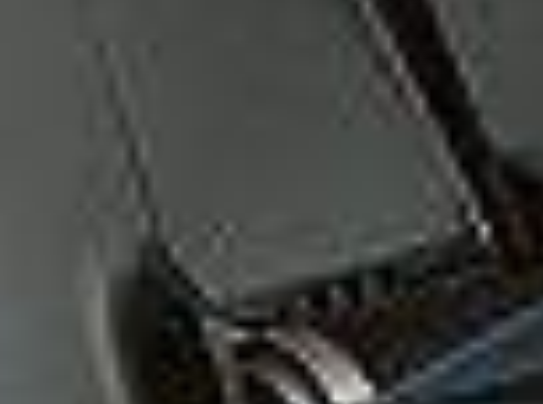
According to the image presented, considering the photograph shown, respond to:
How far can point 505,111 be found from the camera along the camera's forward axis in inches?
21.88

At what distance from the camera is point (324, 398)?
0.379 metres

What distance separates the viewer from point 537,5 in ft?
1.925

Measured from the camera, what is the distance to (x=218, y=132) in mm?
518

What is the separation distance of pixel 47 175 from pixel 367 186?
18.5 cm

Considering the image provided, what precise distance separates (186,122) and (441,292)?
15.5 cm

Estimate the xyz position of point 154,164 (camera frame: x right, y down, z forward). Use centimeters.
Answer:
(-6.0, -1.9, 49.7)

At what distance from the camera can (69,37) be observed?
45.8 centimetres

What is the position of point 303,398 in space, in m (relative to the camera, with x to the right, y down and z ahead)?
(0.010, 0.073, 0.380)

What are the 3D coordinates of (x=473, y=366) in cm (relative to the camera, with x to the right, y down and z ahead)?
(6.9, 5.8, 38.3)

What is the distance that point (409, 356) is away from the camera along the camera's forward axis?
0.390 metres

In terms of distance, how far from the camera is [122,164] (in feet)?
1.486

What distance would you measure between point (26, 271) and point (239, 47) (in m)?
0.187

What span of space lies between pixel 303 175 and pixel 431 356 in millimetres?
163

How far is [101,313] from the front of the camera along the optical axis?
16.98 inches

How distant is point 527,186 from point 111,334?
0.796 feet

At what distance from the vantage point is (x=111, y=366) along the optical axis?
42.7 cm

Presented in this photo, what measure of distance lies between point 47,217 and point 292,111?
16.5 cm
